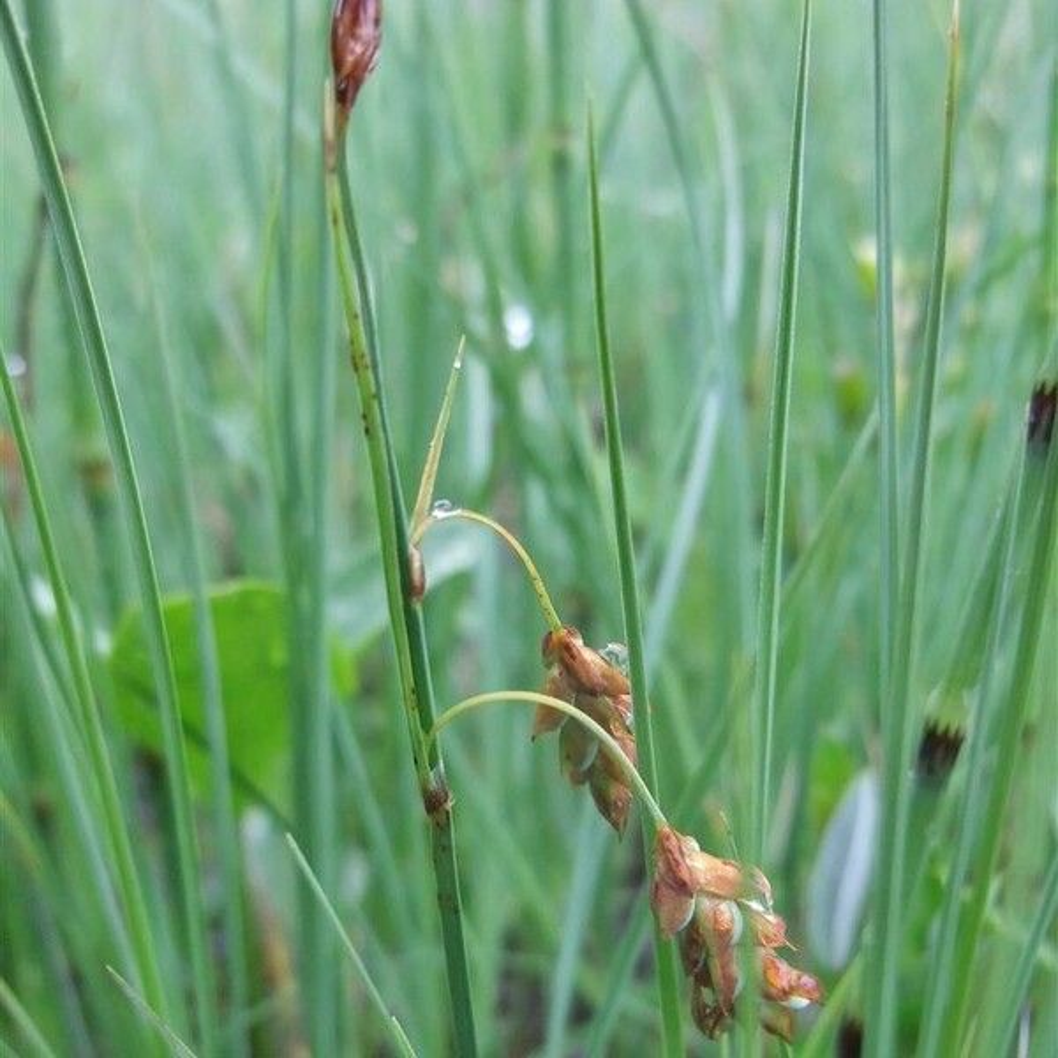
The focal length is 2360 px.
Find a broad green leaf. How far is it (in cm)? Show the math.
Location: (238, 683)
Endpoints: (166, 598), (286, 799)
Span in the image = √((286 − 166)² + (799 − 598)²) = 234 px
Physical span ≈ 2.4 cm
Distance = focal length × physical span / span in the image = 2360 × 2.4 / 234 = 24.2 cm
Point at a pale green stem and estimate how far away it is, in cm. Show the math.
Location: (566, 711)
Endpoints: (464, 699), (667, 820)
Span in the image = √((667 − 464)² + (820 − 699)²) = 236 px
Physical span ≈ 1.4 cm
Distance = focal length × physical span / span in the image = 2360 × 1.4 / 236 = 14.0 cm
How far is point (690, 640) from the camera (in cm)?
32.4
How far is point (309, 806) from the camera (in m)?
0.208
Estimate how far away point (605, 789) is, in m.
0.139
